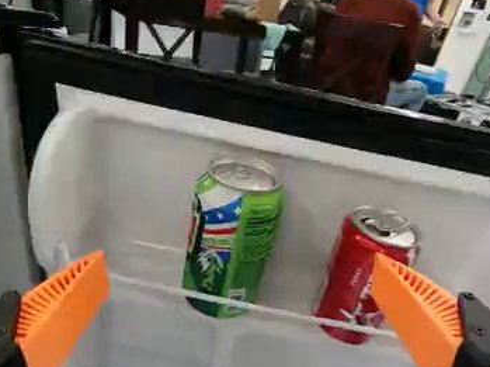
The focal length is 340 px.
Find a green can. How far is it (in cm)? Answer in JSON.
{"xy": [237, 196], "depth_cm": 21.3}
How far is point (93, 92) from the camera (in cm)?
25.4
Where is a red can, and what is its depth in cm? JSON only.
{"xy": [372, 231], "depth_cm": 24.5}
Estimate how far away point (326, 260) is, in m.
0.30
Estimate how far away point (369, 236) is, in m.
0.23
